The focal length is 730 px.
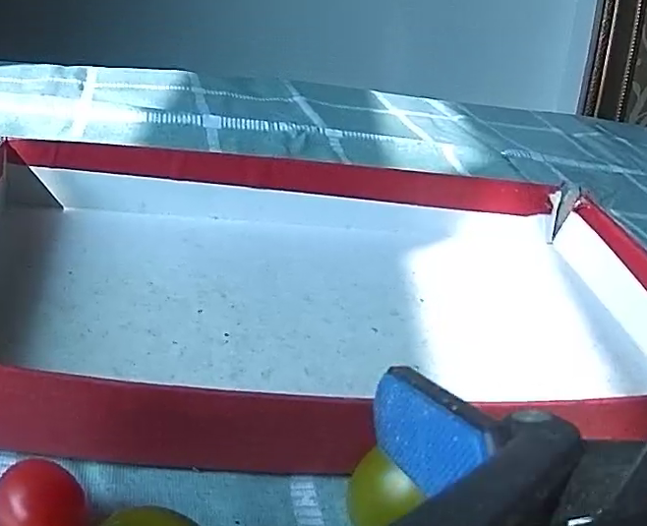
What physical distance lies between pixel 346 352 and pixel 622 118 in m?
0.964

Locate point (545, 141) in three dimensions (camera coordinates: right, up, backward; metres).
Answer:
(0.210, 0.107, -0.656)

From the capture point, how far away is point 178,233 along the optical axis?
347 mm

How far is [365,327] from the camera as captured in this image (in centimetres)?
30.7

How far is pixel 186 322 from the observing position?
281 millimetres

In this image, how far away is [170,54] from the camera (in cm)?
116.4

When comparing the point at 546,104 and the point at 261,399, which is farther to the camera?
the point at 546,104

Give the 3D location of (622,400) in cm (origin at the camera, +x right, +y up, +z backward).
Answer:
(10.3, -4.7, -23.2)

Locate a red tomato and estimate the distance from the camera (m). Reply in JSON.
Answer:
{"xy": [40, 507], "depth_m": 0.163}

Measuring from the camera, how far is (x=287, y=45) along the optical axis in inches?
45.64

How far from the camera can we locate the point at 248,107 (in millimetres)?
569

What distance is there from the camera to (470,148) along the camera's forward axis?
0.575 metres

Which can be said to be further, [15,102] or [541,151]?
[541,151]

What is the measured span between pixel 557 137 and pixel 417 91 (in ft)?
1.767

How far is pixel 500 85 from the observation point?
117.1 cm

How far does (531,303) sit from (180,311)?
0.567 feet

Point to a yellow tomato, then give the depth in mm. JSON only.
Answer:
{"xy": [382, 491], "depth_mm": 193}

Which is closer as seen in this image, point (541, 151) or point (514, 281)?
point (514, 281)

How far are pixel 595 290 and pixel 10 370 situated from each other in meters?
0.302

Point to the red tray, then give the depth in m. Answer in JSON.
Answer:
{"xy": [117, 427], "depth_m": 0.197}
